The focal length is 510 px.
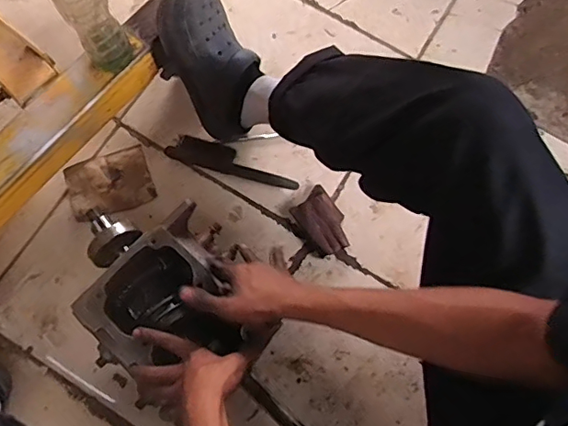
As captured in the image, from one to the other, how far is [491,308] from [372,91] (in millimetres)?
279

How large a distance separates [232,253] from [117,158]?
0.33 m

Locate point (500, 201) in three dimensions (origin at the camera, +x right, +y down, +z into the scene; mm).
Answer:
(209, -11, 494)

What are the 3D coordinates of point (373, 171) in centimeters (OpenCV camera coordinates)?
(11.3, -5.3, 64.3)

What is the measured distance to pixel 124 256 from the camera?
2.148ft

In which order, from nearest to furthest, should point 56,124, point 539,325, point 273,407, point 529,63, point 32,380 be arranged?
1. point 539,325
2. point 273,407
3. point 56,124
4. point 32,380
5. point 529,63

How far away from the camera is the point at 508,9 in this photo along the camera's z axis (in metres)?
1.01

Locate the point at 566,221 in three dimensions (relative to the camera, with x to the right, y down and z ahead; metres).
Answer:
(0.271, 0.008, 0.490)

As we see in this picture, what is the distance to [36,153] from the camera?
732mm

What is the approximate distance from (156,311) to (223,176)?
299 millimetres

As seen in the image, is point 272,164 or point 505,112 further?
point 272,164

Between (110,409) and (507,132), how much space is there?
2.262ft

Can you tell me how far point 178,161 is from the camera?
2.966ft

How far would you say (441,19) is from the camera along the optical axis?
992mm

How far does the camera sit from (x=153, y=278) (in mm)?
691

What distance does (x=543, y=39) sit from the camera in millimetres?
989

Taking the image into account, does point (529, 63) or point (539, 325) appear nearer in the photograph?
point (539, 325)

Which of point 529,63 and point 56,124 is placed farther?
point 529,63

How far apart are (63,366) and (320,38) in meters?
0.73

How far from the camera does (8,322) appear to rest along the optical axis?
83.0cm

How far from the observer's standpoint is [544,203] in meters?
0.48

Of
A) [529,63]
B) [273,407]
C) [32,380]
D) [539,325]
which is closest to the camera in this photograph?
[539,325]

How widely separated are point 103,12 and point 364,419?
27.69 inches
